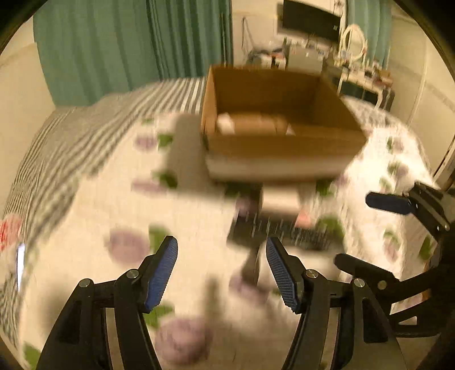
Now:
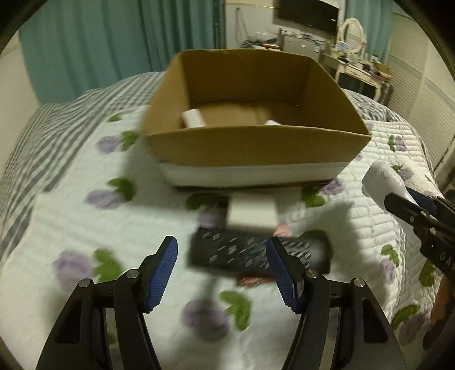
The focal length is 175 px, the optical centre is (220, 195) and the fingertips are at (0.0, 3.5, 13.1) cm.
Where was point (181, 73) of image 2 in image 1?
[213, 86]
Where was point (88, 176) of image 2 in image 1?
[129, 168]
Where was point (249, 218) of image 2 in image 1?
[277, 204]
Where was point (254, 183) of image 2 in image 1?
[279, 176]
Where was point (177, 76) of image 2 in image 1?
[212, 89]
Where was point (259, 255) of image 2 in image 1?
[288, 234]
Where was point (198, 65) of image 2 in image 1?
[226, 80]
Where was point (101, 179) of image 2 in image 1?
[144, 170]
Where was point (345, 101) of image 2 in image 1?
[347, 112]
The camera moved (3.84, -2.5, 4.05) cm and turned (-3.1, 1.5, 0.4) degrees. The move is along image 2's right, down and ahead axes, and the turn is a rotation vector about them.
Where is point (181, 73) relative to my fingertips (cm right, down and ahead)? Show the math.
In image 1: (213, 86)
Lens distortion: too large to triangulate
Estimated depth: about 22.2 cm
Right of the camera: about -6.1 cm
Down from the camera: about -19.1 cm
Offset = (right, down, depth) - fingertips = (-6.1, -19.1, 22.2) - (0.0, 3.5, 13.1) = (-6.1, -22.6, 9.1) cm
Between the fingers? no
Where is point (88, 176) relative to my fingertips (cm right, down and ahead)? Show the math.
In image 1: (129, 168)
Lens distortion: too large to triangulate
Estimated depth: about 18.8 cm
Right of the camera: about -18.0 cm
Down from the camera: about -2.6 cm
Offset = (right, down, depth) - fingertips = (-18.0, -2.6, 18.8) - (0.0, 3.5, 13.1) = (-18.0, -6.1, 5.7) cm
Between the fingers? no
